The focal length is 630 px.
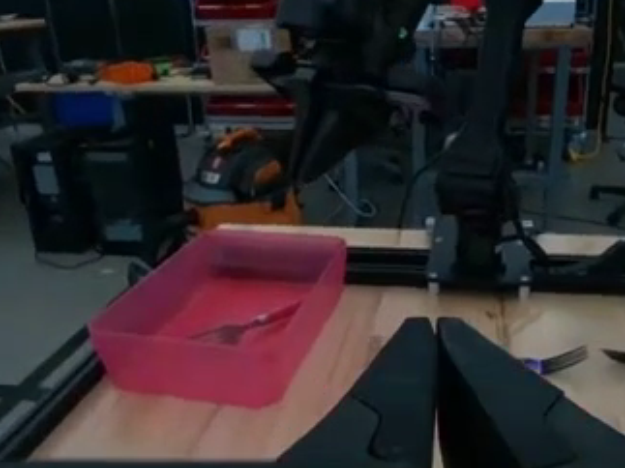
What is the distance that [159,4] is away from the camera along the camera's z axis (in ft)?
13.592

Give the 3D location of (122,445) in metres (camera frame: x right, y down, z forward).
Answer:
(-0.155, 0.176, 0.537)

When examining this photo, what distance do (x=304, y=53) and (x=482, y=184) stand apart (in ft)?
0.872

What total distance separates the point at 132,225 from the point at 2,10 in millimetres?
2216

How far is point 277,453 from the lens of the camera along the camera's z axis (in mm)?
510

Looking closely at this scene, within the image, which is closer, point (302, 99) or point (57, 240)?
point (302, 99)

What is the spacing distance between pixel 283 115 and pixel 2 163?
2.048 metres

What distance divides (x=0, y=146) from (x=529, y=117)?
11.187ft

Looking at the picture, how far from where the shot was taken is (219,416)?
56.0 cm

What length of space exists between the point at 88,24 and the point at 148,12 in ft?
1.314

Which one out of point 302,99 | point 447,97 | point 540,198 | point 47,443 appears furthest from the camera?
point 540,198

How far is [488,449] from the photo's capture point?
0.070 meters

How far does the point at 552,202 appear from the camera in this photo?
10.395 feet

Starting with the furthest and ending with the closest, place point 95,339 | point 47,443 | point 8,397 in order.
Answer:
point 8,397 → point 95,339 → point 47,443

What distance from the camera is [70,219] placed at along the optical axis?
3.053 m

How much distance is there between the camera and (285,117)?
3.762m

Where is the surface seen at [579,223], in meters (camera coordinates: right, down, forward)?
(1.294, -0.052, 2.905)

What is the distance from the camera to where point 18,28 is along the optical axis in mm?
3805

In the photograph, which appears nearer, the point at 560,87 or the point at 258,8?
the point at 560,87

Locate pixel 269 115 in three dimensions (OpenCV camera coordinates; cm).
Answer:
(-24.1, -70.6, 379.5)

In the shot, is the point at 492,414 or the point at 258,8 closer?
the point at 492,414

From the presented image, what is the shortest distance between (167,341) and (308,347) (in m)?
0.147

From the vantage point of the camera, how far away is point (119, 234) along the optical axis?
3.037 meters
